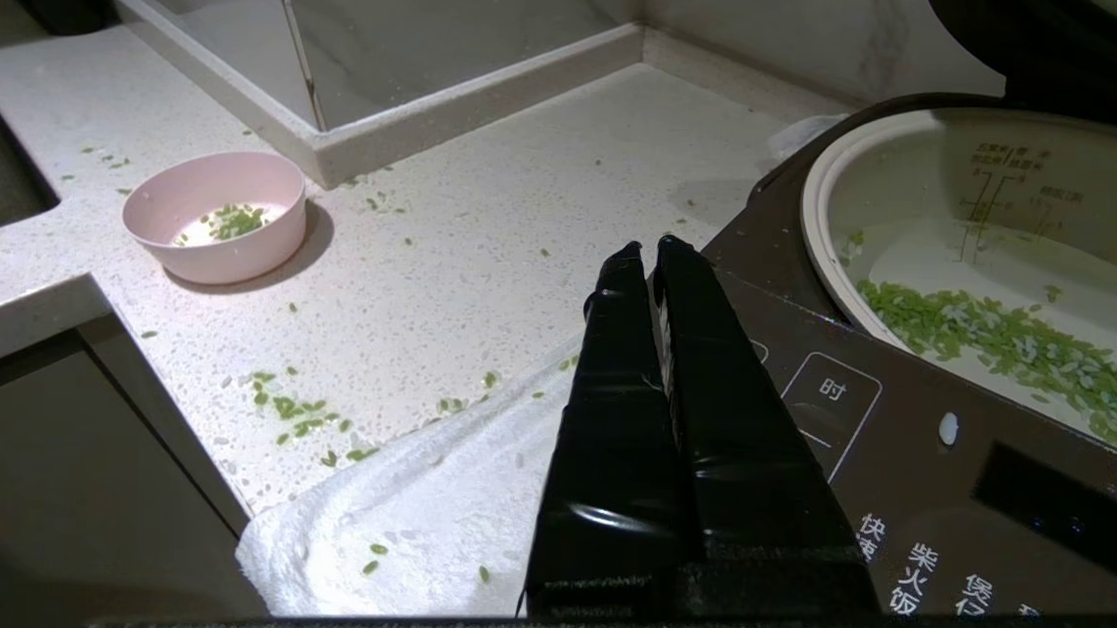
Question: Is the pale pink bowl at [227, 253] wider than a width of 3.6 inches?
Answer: Yes

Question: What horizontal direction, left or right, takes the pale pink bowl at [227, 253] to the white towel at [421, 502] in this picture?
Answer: Right

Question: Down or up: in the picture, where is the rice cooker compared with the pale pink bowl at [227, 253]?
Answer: Down

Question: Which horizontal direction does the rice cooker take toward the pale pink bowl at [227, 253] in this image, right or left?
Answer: Left

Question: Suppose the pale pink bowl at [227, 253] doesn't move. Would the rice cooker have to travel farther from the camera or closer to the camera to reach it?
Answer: Farther

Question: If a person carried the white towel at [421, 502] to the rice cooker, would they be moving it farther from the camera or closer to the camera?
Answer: Closer

